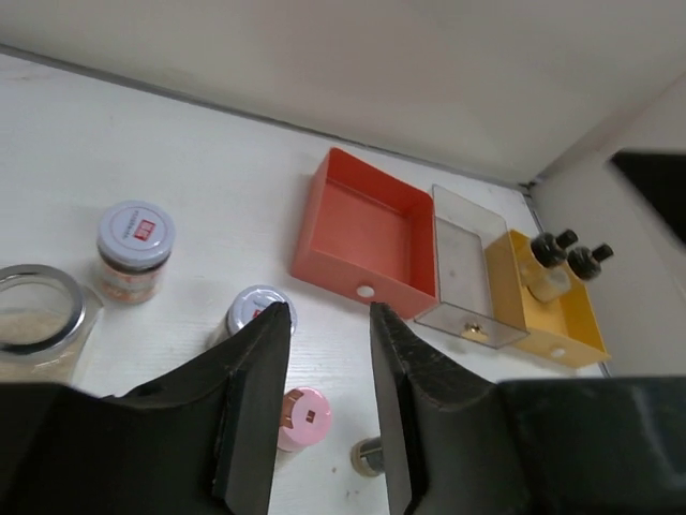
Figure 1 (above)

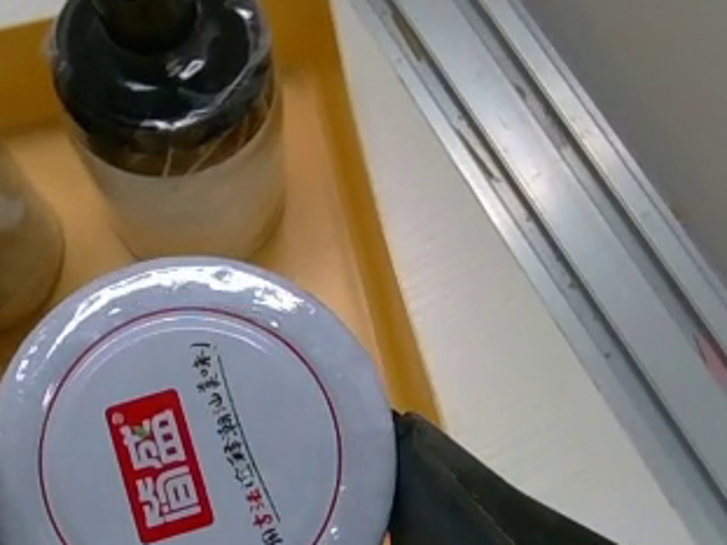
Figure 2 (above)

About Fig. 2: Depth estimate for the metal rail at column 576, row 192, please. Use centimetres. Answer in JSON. {"answer_cm": 36.8}
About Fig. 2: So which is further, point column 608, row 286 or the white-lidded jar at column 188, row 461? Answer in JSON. {"answer": "point column 608, row 286"}
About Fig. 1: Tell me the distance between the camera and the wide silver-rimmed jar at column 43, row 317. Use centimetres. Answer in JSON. {"answer_cm": 36.6}
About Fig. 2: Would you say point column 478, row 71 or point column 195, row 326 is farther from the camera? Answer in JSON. {"answer": "point column 478, row 71"}
